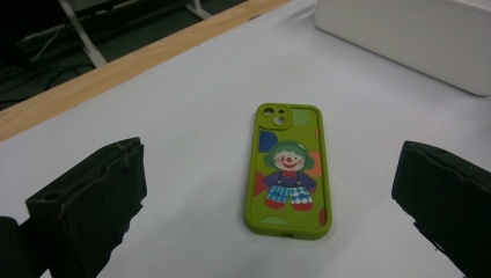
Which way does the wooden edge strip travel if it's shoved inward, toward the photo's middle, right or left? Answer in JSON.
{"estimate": "right"}
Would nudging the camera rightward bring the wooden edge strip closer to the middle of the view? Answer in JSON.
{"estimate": "no"}
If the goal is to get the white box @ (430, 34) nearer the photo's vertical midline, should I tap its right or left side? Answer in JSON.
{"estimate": "right"}
